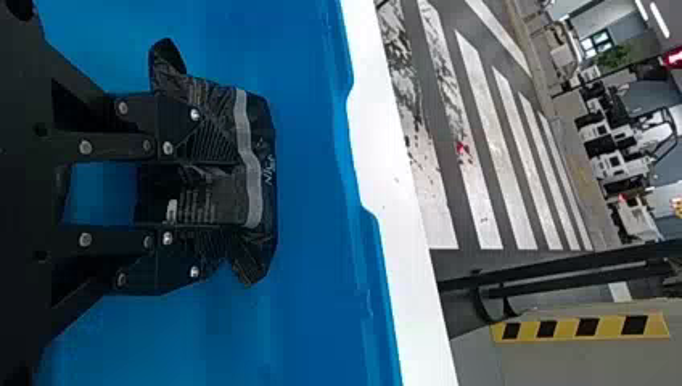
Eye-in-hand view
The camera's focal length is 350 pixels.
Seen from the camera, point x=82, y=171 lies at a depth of 15.4 centimeters.
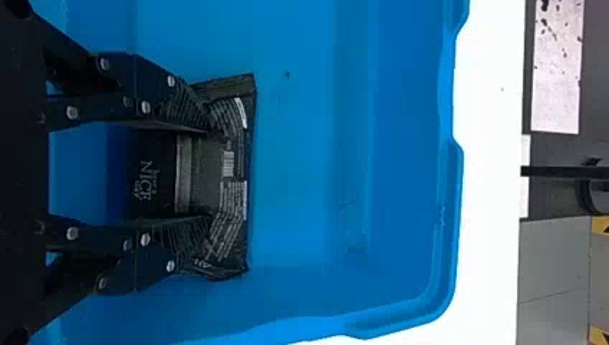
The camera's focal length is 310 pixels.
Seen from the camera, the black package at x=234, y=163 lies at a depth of 19.8 centimeters.
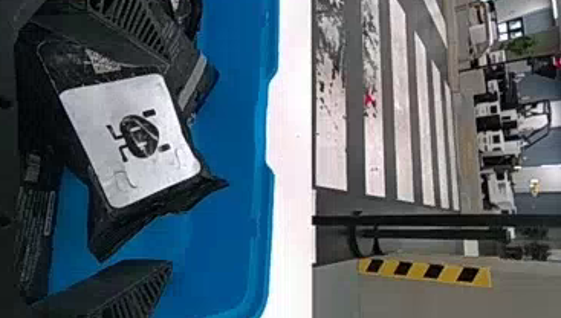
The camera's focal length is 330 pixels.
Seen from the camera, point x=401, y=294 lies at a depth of 201.4 centimeters.
